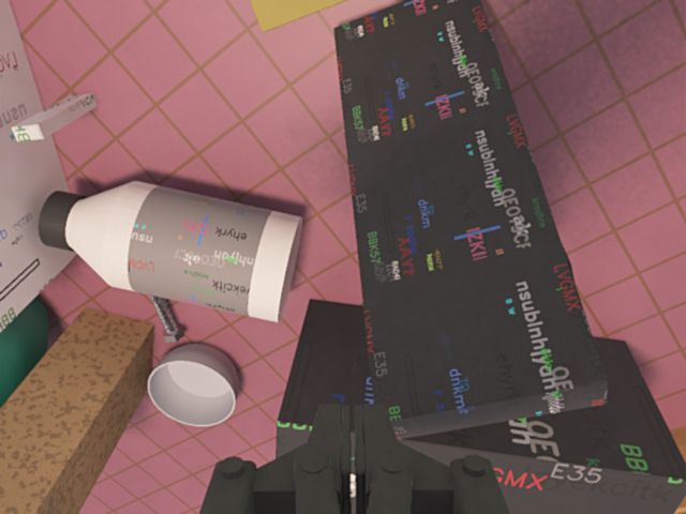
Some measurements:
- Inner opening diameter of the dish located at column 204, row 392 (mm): 55
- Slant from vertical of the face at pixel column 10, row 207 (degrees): 0
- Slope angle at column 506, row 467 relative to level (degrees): 0
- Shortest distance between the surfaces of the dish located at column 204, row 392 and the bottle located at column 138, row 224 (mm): 58
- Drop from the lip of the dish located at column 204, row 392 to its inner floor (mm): 21
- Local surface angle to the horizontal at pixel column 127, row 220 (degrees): 48
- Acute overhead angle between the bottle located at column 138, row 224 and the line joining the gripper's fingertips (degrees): 12
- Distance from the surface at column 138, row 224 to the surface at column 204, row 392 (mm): 162
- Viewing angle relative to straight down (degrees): 32
